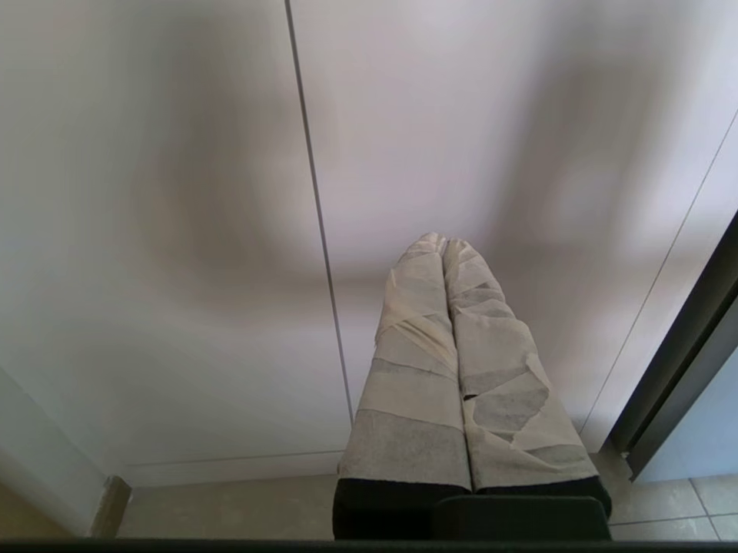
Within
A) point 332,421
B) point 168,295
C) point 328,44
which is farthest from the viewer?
point 332,421

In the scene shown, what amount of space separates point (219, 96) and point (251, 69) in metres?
0.040

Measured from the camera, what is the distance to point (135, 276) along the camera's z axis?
23.42 inches

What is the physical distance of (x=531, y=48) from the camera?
44.2cm

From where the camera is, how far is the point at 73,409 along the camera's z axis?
764 mm

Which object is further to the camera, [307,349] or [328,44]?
[307,349]

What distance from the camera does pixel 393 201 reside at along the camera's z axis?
549mm

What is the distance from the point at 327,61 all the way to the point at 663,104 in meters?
0.337

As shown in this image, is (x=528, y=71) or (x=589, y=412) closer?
(x=528, y=71)

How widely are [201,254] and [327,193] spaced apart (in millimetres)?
165

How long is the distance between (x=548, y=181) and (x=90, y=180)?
47.4cm

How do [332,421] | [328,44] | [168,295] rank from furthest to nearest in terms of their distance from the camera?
[332,421]
[168,295]
[328,44]

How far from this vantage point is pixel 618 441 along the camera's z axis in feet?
3.245

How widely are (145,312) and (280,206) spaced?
23.9 centimetres

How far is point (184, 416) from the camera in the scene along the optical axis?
0.809 meters

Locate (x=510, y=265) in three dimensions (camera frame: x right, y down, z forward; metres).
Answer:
(0.181, -0.014, 0.630)

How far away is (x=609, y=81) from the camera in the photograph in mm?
467

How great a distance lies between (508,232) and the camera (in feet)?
1.942

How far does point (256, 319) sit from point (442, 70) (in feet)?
1.282

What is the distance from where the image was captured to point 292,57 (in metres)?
0.435

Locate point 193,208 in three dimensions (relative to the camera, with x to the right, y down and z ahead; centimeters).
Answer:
(-18.5, -7.1, 53.6)

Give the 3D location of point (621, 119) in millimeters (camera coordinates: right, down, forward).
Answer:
(258, -161, 495)

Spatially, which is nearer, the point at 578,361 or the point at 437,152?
the point at 437,152
